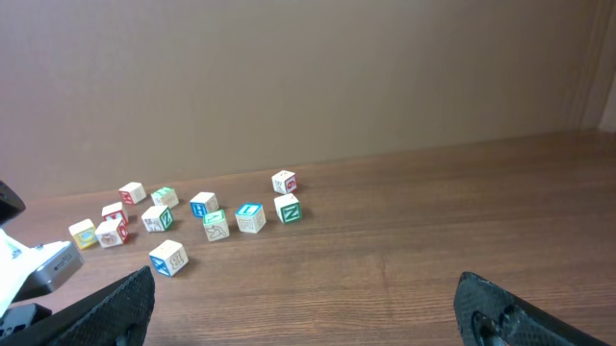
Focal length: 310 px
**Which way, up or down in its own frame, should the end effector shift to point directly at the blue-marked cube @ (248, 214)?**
Down.

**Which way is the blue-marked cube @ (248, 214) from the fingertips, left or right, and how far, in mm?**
Left by 81 millimeters.

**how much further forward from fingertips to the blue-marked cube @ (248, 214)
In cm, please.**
30.0 centimeters.

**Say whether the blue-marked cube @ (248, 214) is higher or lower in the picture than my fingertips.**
Higher.

